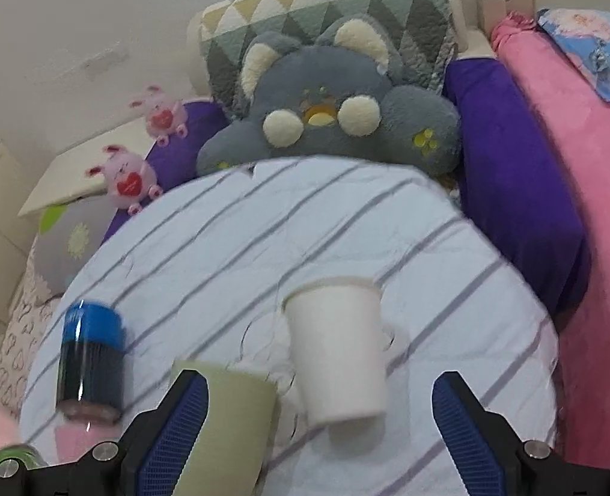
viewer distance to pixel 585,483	0.05 m.
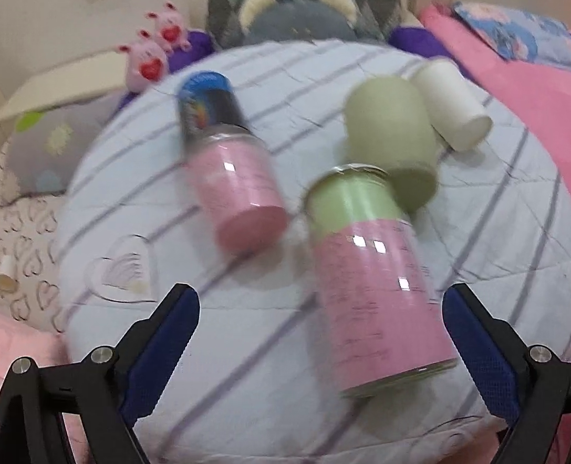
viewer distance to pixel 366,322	0.15 m.
